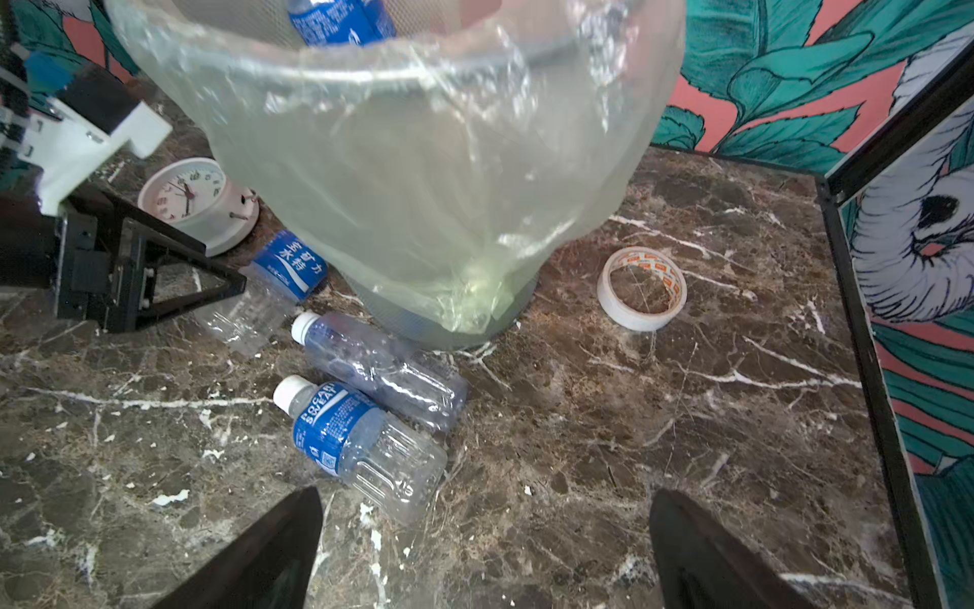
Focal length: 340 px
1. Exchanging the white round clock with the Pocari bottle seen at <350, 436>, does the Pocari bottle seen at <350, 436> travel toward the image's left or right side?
Left
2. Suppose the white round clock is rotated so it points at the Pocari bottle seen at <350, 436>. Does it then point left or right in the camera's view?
Right
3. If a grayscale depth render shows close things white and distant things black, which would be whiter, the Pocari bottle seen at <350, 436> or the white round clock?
The Pocari bottle
